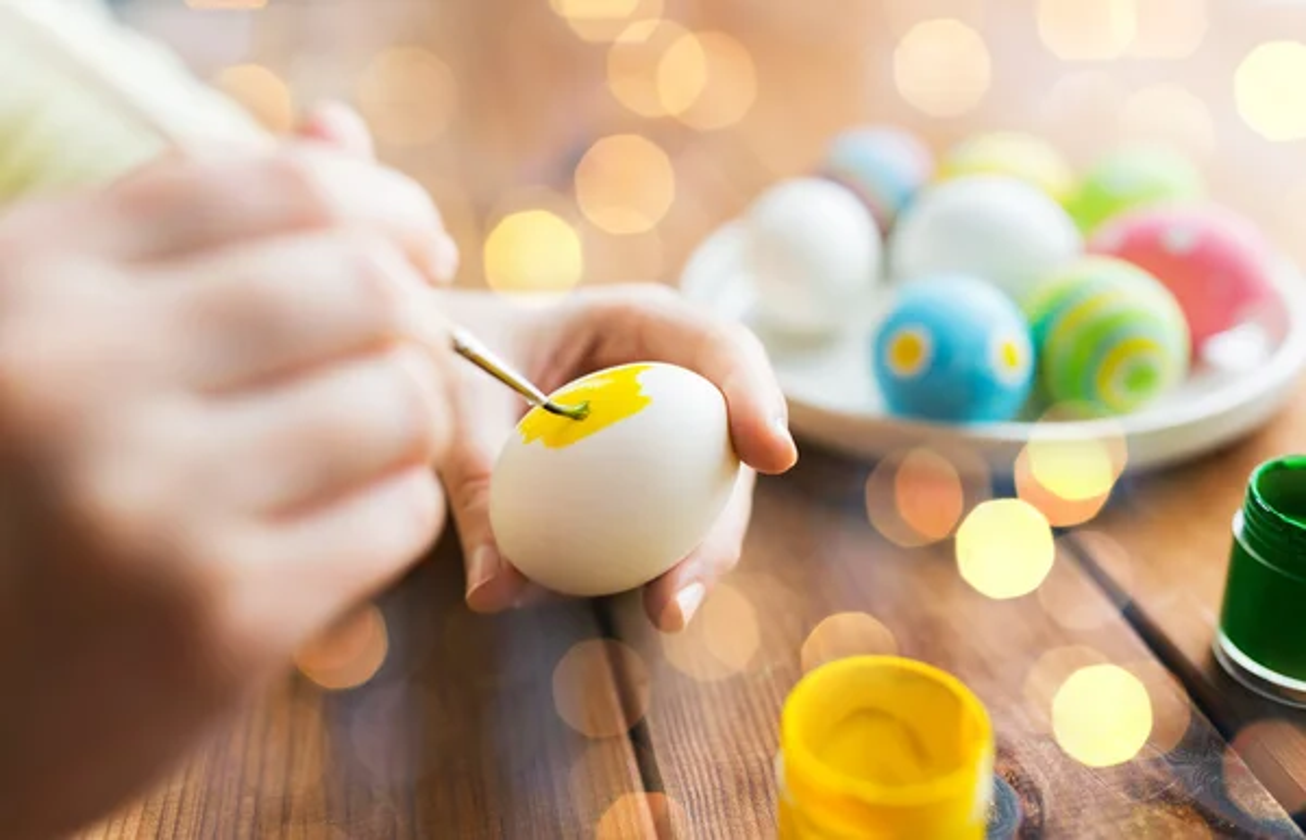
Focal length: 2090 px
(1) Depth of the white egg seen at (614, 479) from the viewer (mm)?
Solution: The white egg seen at (614, 479) has a depth from the camera of 438mm.
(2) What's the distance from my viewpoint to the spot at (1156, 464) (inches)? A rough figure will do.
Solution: The spot at (1156, 464) is at a depth of 21in.
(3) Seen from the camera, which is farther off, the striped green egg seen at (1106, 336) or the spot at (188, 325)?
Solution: Between the striped green egg seen at (1106, 336) and the spot at (188, 325), the one lying at greater depth is the striped green egg seen at (1106, 336).
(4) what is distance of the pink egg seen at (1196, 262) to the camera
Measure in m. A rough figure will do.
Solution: Seen from the camera, the pink egg seen at (1196, 262) lies at a depth of 0.59m.
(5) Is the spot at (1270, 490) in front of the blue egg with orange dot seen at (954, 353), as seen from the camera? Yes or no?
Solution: yes
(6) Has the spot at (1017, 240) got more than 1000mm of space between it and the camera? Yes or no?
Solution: no
